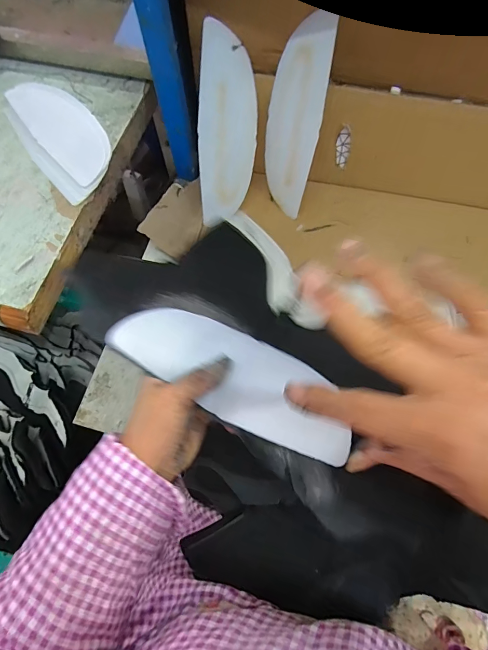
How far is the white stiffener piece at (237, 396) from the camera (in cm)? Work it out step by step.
Edge pixels: (113, 325), (352, 444)
Real size ≈ 21.4 cm
Apparent size = √((352 - 113)² + (444 - 325)²) = 267 px
Focal length ≈ 370 px
Depth = focal length × real size / apparent size = 370 × 21.4 / 267 = 29.7 cm
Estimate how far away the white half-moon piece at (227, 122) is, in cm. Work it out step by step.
Edge pixels: (211, 16), (210, 226)
Real size ≈ 26.1 cm
Apparent size = √((211 - 210)² + (226 - 16)²) = 210 px
Depth = focal length × real size / apparent size = 370 × 26.1 / 210 = 46.0 cm
